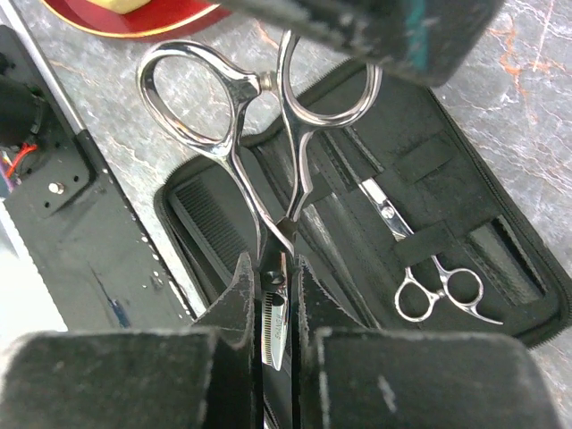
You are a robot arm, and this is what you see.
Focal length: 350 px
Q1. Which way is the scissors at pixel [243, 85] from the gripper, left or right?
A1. left

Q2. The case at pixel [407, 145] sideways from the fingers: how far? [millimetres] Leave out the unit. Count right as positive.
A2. +87

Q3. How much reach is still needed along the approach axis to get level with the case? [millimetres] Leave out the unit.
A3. 110

